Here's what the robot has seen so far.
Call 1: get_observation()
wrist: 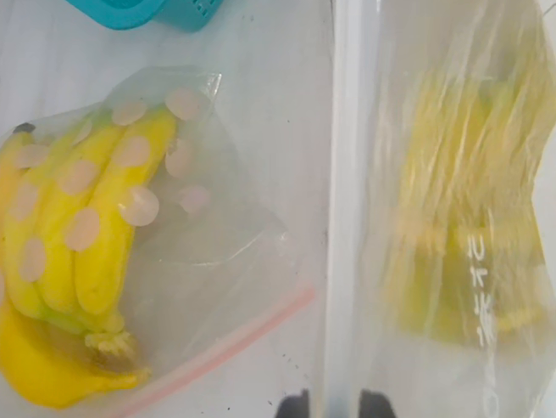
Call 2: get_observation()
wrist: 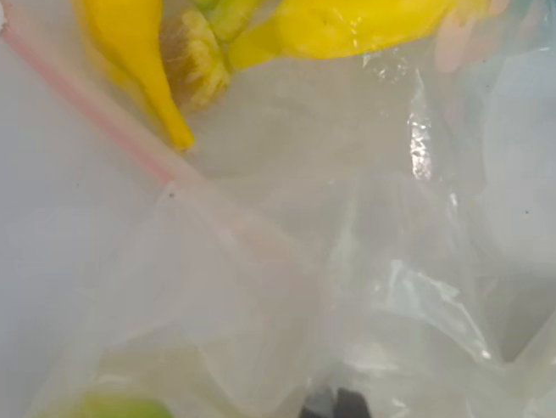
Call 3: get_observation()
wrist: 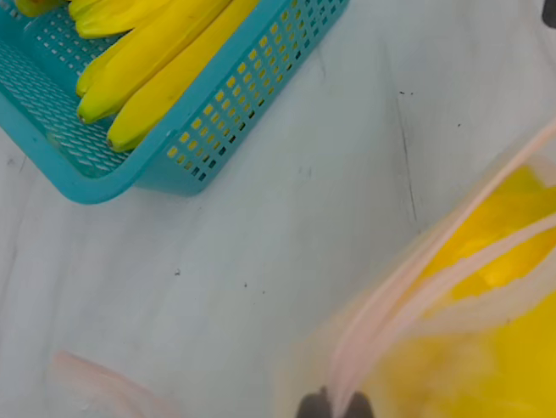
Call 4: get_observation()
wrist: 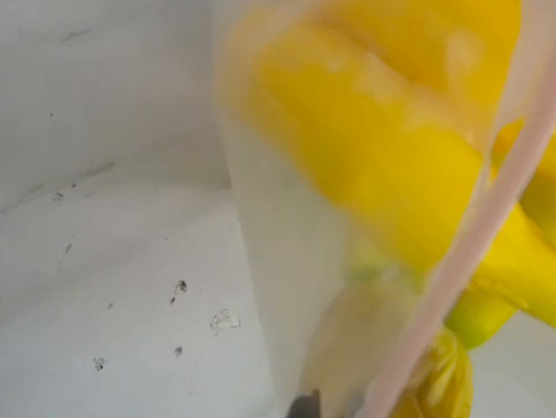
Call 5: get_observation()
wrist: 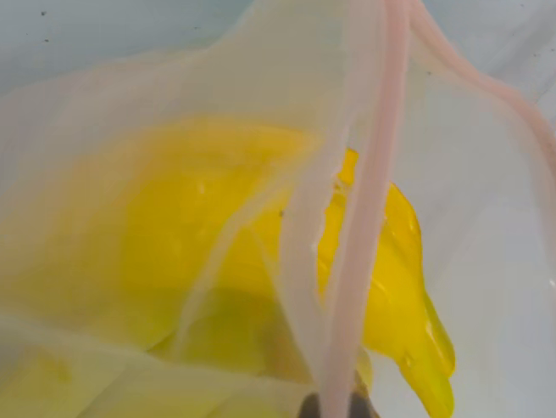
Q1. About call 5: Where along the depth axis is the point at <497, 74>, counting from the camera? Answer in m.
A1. 0.432 metres

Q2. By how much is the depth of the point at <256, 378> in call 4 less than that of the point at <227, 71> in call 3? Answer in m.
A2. 0.049 metres

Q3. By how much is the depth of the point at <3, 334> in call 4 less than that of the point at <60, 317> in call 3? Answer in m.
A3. 0.215 metres

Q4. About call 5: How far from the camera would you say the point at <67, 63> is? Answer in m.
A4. 0.285 metres

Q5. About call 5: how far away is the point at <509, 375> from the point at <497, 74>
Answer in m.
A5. 0.208 metres

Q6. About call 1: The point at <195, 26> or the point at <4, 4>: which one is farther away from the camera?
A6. the point at <4, 4>

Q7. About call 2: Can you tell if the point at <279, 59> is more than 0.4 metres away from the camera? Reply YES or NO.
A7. NO

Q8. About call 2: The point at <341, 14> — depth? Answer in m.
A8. 0.182 metres

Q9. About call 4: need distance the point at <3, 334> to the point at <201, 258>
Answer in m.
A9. 0.075 metres

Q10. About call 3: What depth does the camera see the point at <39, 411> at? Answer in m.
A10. 0.407 metres

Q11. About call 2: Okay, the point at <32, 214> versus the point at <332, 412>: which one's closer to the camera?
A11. the point at <332, 412>

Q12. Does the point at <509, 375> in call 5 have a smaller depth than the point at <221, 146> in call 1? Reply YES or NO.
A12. YES

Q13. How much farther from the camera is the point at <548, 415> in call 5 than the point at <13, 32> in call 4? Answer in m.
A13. 0.165 metres

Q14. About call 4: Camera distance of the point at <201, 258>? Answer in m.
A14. 0.253 metres

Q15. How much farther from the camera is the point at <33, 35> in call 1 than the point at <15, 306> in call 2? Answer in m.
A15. 0.287 metres

